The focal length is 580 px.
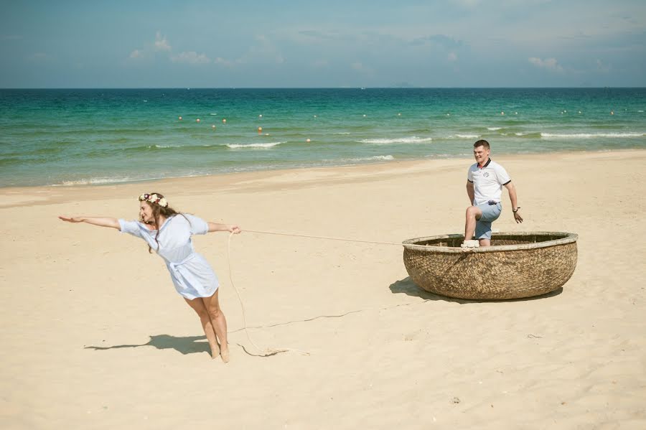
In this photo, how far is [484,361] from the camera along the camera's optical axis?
489 cm

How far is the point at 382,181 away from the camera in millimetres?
16047

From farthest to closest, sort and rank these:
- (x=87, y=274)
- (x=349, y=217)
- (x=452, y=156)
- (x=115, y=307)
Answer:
(x=452, y=156)
(x=349, y=217)
(x=87, y=274)
(x=115, y=307)

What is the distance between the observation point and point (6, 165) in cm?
2148

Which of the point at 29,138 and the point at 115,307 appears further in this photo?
the point at 29,138

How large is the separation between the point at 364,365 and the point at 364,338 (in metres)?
0.65

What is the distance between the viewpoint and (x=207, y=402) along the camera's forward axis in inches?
179

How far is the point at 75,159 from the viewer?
23.0 meters

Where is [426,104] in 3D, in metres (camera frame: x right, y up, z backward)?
(13.57, 14.47, -76.38)

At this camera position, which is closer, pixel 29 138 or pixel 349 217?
pixel 349 217

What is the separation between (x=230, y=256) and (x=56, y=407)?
4.72m

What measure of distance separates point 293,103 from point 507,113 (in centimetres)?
2843

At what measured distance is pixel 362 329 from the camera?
19.5 feet

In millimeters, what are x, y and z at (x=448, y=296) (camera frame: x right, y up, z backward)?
(1440, -936, -6672)

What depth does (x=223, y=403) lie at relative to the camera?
4.53m

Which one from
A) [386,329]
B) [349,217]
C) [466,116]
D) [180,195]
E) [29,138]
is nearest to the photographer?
[386,329]

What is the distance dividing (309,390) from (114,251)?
600 centimetres

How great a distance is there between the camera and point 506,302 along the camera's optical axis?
21.0 feet

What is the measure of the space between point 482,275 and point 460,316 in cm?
50

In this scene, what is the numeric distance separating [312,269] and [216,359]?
9.81 ft

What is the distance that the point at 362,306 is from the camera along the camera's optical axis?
676cm

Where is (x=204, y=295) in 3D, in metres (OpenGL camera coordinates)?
(-1.04, -0.71, -5.13)

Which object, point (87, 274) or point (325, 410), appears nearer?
point (325, 410)
